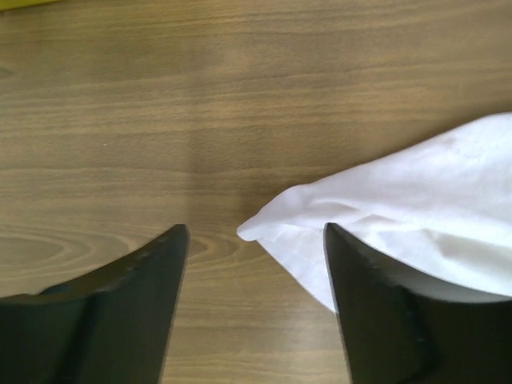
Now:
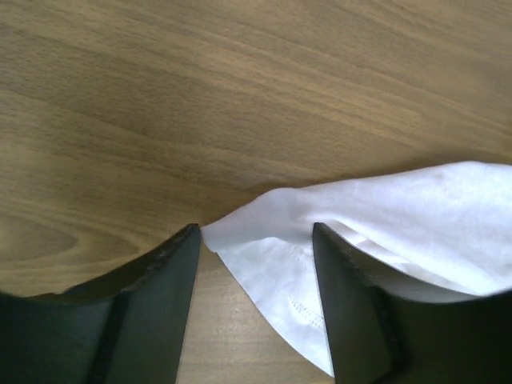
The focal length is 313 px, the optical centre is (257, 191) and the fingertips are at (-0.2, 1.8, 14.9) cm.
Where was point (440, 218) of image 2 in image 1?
[454, 181]
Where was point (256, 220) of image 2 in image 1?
[278, 214]
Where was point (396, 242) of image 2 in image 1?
[394, 210]
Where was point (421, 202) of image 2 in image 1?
[430, 170]
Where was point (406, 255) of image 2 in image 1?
[406, 221]
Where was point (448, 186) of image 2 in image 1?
[461, 148]
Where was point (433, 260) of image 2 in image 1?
[438, 221]
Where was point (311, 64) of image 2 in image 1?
[302, 86]
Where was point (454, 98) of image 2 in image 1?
[468, 57]
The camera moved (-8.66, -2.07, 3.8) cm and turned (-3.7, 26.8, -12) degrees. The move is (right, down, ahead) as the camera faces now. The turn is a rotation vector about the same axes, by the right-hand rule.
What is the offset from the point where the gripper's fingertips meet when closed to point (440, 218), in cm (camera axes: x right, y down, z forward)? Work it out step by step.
In image 1: (454, 181)
Lens distortion: small
Corrected for the turn = (454, 181) rotated by (3.7, -26.8, 12) degrees = (288, 185)
Disparity in x = 288 - 440 = -152 px
Pixels from centre = 288 - 257 = 31 px
Depth = (focal length * move right - pixels from centre * move ahead) / disparity = (313 * (-8.66) - 31 * 3.8) / (-152) = (-2710.58 - 117.8) / (-152) = -2828.38 / (-152) = 18.6 cm
Right of the camera ~ 11.0 cm
Down from the camera ~ 1.7 cm
Offset = (right, down, depth) - fingertips = (11.0, 1.7, 18.6) - (-0.2, 1.8, 14.9) = (11.2, -0.1, 3.7) cm
Is that point where the fingertips would close? no
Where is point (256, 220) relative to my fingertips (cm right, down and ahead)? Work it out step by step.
In image 1: (278, 214)
Lens distortion: small
Corrected for the turn = (278, 214) rotated by (3.7, -26.8, 12) degrees = (122, 182)
Disparity in x = 122 - 256 = -134 px
Pixels from centre = 122 - 257 = -135 px
Depth = (focal length * move right - pixels from centre * move ahead) / disparity = (313 * (-8.66) - (-135) * 3.8) / (-134) = (-2710.58 - (-513)) / (-134) = -2197.58 / (-134) = 16.4 cm
Right of the camera = (x - centre x) * depth / focal length = (256 - 257) * 16.4 / 313 = -0.1 cm
Down from the camera = (y - centre y) * depth / focal length = (220 - 191) * 16.4 / 313 = 1.5 cm
Offset = (right, down, depth) - fingertips = (-0.1, 1.5, 16.4) - (-0.2, 1.8, 14.9) = (0.1, -0.3, 1.5) cm
Is that point where the fingertips would close? maybe
